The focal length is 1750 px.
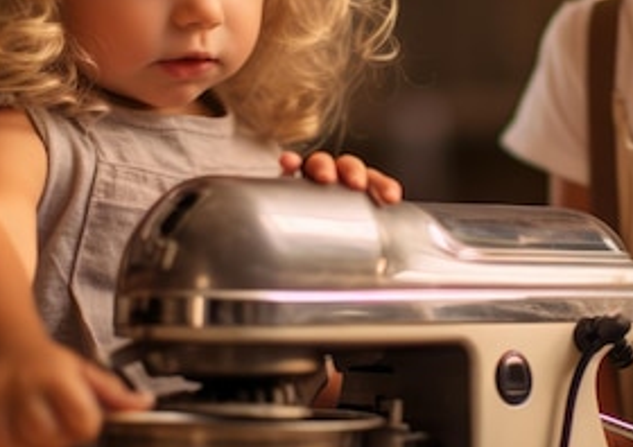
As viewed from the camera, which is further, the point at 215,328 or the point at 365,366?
the point at 365,366

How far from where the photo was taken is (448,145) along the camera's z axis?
12.7 ft

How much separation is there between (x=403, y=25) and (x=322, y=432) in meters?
3.24

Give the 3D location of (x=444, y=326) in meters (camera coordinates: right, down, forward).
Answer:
(0.06, 0.05, 0.85)

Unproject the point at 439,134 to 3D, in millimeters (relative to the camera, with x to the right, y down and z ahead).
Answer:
(270, -195, 3830)

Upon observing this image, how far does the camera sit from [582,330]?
2.97ft

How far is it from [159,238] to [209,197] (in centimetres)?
3

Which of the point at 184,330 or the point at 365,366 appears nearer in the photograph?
the point at 184,330

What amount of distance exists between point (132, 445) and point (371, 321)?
0.12m

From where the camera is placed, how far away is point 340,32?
1.24 m

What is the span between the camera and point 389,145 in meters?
3.86

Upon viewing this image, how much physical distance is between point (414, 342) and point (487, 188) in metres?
3.06

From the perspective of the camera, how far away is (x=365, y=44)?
1255 millimetres

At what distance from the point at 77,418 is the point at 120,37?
0.34 metres

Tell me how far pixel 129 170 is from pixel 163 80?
0.19ft

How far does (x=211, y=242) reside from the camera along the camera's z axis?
31.0 inches

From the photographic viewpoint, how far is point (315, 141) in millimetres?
1252

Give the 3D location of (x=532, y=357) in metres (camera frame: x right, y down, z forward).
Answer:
(0.11, 0.07, 0.89)

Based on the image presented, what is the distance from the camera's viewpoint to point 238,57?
104cm

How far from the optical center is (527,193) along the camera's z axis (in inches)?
153
